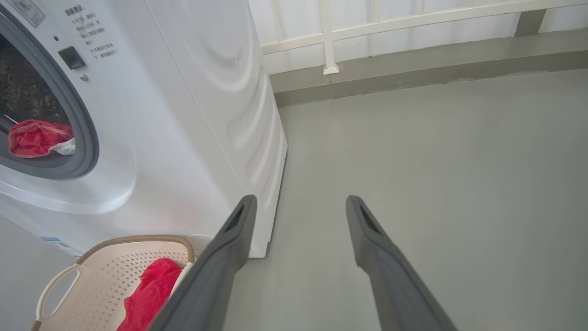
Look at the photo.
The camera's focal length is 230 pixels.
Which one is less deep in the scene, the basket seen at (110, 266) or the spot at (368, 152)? The basket seen at (110, 266).
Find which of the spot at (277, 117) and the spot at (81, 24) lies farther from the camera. The spot at (277, 117).
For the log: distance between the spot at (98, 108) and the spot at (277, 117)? Roughly 19.0 inches.
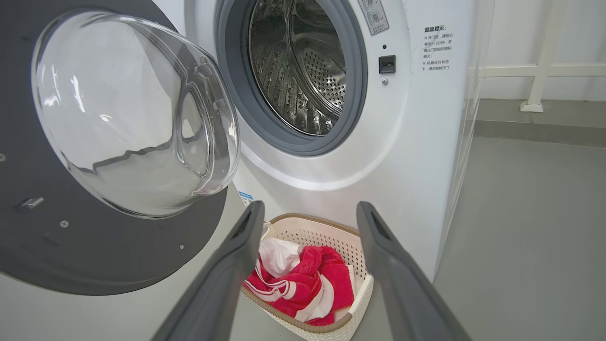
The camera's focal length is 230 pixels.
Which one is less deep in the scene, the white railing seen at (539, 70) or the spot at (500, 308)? The spot at (500, 308).
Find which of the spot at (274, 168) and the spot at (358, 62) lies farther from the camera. The spot at (274, 168).
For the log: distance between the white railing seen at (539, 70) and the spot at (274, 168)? Roughly 41.9 inches.
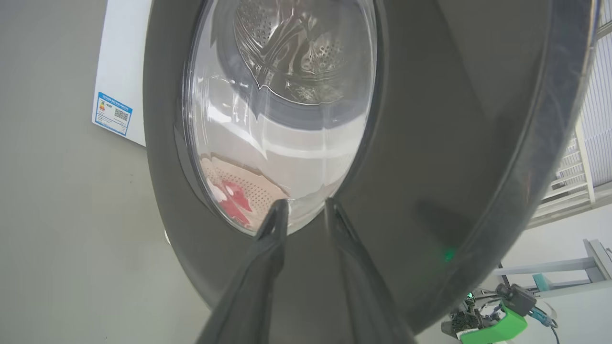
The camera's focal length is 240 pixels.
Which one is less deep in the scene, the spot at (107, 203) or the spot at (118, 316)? The spot at (118, 316).
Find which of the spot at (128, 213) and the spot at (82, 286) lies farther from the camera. The spot at (128, 213).
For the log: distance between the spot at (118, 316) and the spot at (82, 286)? Roughly 3.6 inches.
